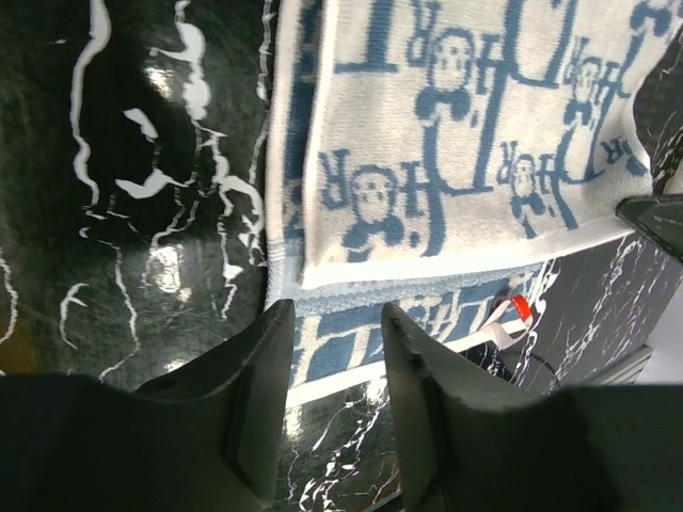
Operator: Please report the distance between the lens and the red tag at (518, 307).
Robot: 12.6 inches
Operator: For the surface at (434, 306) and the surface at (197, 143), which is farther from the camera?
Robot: the surface at (434, 306)
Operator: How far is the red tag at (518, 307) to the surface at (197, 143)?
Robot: 10.5 inches
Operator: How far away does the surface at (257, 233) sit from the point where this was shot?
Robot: 6.9 inches
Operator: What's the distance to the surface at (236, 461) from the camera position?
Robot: 2.3 inches
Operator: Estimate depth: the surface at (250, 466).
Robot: 2.5 inches
